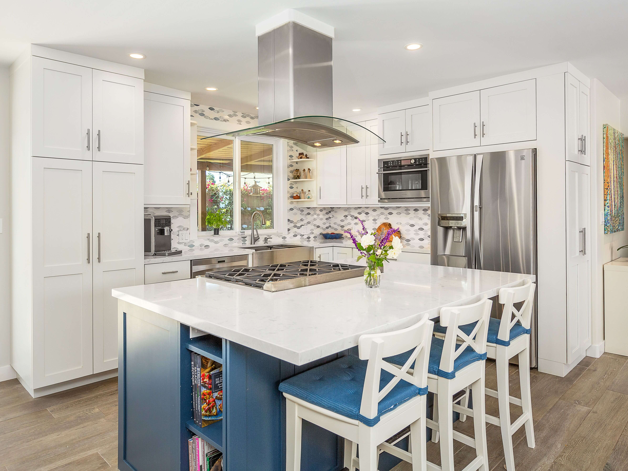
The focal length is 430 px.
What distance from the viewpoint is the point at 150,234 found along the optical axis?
373 centimetres

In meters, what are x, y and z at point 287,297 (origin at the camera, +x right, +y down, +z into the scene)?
(-0.12, 0.29, 1.99)

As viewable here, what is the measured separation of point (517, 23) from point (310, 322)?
2330 mm

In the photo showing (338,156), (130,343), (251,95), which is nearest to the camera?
(130,343)

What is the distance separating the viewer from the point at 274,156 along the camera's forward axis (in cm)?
549

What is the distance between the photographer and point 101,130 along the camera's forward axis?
3.30 m

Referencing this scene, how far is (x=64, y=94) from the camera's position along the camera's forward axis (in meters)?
3.13

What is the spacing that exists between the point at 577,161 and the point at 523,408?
2219 mm

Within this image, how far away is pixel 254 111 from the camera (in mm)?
5013

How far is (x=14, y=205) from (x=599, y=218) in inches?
197

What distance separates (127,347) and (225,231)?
291 centimetres

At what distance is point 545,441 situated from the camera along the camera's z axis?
2370 millimetres

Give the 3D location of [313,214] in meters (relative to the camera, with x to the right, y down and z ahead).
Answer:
(0.00, -0.29, 5.81)

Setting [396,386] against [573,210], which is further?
[573,210]

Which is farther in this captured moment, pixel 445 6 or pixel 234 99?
pixel 234 99

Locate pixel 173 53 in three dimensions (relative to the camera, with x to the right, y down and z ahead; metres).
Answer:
(-1.03, -1.34, 3.17)

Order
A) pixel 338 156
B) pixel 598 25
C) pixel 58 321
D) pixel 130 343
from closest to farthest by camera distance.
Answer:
pixel 130 343, pixel 598 25, pixel 58 321, pixel 338 156

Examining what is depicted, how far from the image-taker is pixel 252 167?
5249 millimetres

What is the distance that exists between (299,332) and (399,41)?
2315 millimetres

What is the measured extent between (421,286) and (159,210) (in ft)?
9.84

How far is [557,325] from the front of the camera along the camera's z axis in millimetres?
3400

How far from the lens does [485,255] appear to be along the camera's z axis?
3642 mm

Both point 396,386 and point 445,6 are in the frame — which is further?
point 445,6
